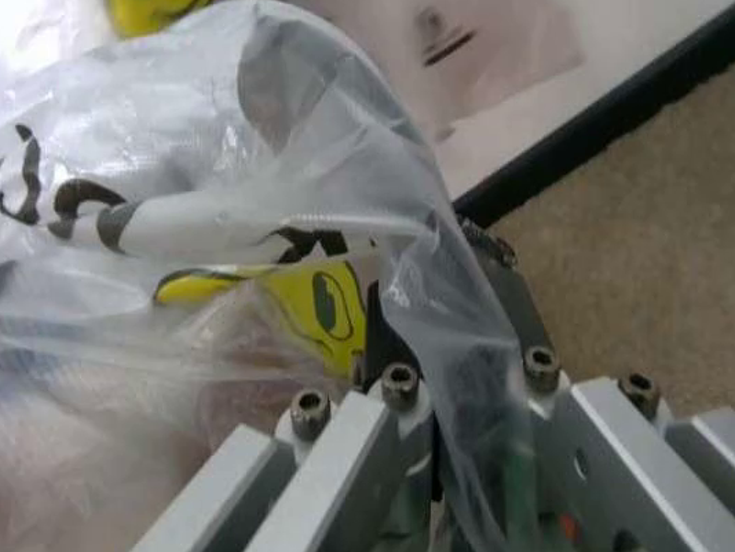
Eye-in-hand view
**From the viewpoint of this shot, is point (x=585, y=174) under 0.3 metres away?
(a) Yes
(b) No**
(b) No

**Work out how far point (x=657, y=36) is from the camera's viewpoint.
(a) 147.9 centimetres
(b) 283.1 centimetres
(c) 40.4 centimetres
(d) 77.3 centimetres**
(c) 40.4 centimetres

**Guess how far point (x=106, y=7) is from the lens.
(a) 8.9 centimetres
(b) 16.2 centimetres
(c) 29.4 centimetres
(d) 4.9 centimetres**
(c) 29.4 centimetres

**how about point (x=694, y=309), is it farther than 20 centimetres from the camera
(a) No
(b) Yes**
(b) Yes

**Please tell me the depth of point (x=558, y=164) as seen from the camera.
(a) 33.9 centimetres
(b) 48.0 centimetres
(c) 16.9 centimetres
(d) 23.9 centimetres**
(b) 48.0 centimetres

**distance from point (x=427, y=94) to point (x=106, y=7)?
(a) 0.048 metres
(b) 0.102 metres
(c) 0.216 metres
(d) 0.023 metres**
(c) 0.216 metres

